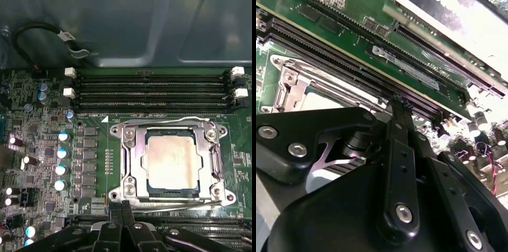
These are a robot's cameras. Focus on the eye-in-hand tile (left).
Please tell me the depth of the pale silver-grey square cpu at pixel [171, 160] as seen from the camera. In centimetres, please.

17 cm.

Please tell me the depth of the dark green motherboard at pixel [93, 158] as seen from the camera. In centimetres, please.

18 cm.

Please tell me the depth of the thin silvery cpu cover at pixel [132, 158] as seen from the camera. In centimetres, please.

18 cm.

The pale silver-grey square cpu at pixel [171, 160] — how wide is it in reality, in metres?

0.04 m.

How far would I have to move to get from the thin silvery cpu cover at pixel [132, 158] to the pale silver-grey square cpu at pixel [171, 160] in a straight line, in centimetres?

3 cm.

